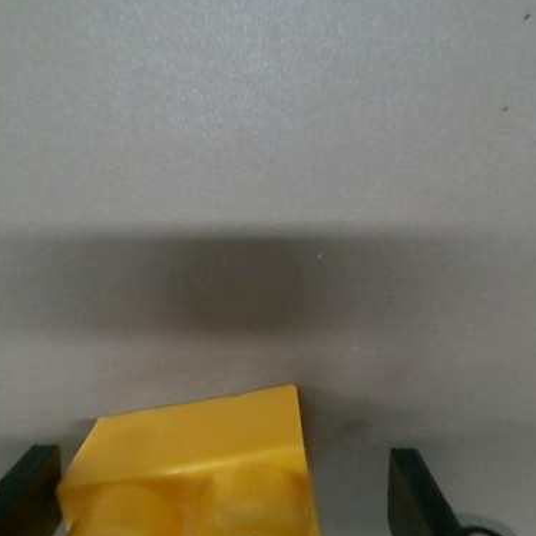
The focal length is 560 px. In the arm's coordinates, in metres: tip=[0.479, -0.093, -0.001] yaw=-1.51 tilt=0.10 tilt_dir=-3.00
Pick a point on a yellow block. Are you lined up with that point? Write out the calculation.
Yellow block: pixel (194, 502)
Going straight down, the gripper lands at: (227, 459)
Error right in the image ~ -0.006 m
Error up in the image ~ 0.007 m, after correcting for the viewing angle (in raw pixels, the point is below the landing spot)
Image right, in the arm's axes = (cos(yaw), sin(yaw)) = (cos(-1.51), sin(-1.51)) = (0.061, -0.998)
Image up, in the arm's axes = (-sin(yaw), cos(yaw)) = (0.998, 0.061)
Move = error right * image right + error up * image up = -0.006 * (0.061, -0.998) + 0.007 * (0.998, 0.061) = (0.007, 0.006) m
Goal = tip + move = (0.479, -0.093) + (0.007, 0.006) = (0.486, -0.087) m
Length of the move = sqrt(0.007**2 + 0.006**2) = 0.009 m
Lined up (within 0.02 m)? 0.009 < 0.02, so yes
